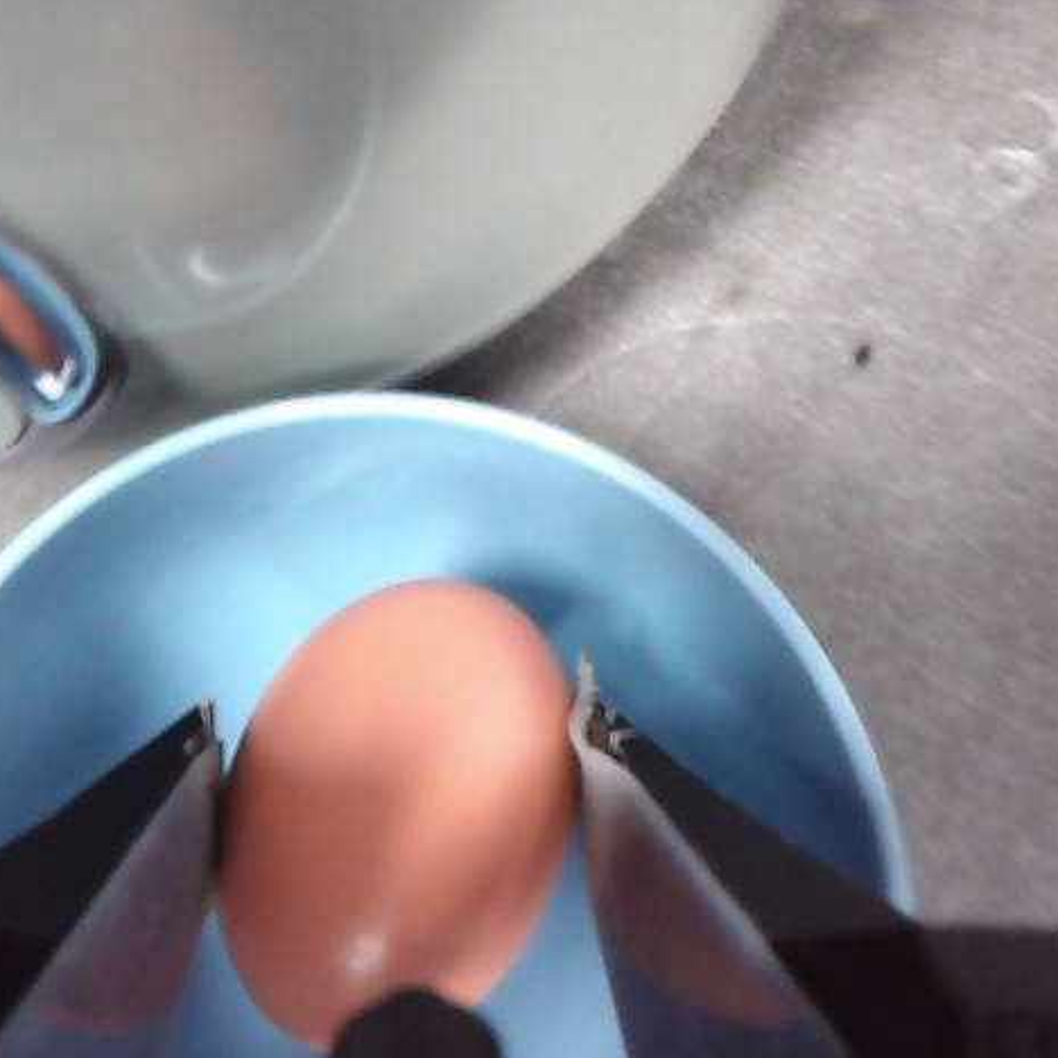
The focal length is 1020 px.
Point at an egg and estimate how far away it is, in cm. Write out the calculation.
Pixel: (405, 778)
Endpoints: (238, 758), (555, 872)
Size in pixels = sqrt((555 - 238)^2 + (872 - 758)^2) = 337 px
Actual size ≈ 3.9 cm
Distance = focal length * actual size / size in pixels = 1020 * 3.9 / 337 = 11.8 cm
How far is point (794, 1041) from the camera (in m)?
0.075
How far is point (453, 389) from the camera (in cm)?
18.8
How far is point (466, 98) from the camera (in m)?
0.106
